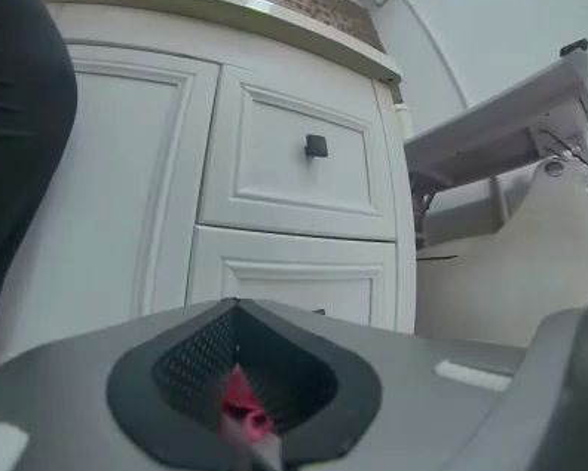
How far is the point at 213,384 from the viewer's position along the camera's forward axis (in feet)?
0.300

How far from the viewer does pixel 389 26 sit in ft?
4.514

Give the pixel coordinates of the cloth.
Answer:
(242, 398)

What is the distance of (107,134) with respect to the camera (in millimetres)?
170

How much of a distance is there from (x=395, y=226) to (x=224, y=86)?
0.318m

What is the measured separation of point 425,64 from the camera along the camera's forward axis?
1.197m

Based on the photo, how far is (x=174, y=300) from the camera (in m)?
0.192

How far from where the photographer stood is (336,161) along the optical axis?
1.018 ft

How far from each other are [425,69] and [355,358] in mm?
1825

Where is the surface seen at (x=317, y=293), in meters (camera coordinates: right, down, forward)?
(0.028, 0.069, 0.272)

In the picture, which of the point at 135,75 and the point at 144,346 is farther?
the point at 135,75

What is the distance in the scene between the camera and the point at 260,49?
0.268 m

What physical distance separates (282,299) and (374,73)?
0.437m

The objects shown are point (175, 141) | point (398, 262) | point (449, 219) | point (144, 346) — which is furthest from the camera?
point (449, 219)

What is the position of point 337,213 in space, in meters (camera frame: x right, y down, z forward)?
(0.057, -0.028, 0.293)

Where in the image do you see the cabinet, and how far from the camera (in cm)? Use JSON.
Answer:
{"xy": [287, 159], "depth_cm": 27.2}

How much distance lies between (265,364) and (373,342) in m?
0.045

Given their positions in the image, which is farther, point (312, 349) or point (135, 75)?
point (135, 75)

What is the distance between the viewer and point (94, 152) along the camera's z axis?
6.45 inches
